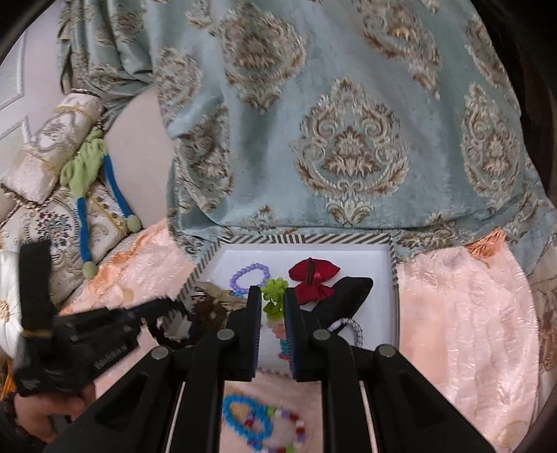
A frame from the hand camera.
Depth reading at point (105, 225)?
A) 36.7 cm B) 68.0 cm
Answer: B) 68.0 cm
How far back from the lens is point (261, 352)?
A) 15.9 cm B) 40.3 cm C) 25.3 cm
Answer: C) 25.3 cm
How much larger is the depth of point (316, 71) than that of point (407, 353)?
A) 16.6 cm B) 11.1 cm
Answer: B) 11.1 cm
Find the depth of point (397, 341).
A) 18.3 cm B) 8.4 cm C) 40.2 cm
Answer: A) 18.3 cm
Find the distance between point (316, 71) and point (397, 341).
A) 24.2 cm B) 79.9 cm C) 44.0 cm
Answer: C) 44.0 cm
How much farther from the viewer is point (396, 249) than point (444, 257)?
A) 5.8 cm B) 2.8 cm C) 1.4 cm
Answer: A) 5.8 cm
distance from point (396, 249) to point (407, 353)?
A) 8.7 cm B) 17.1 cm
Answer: B) 17.1 cm
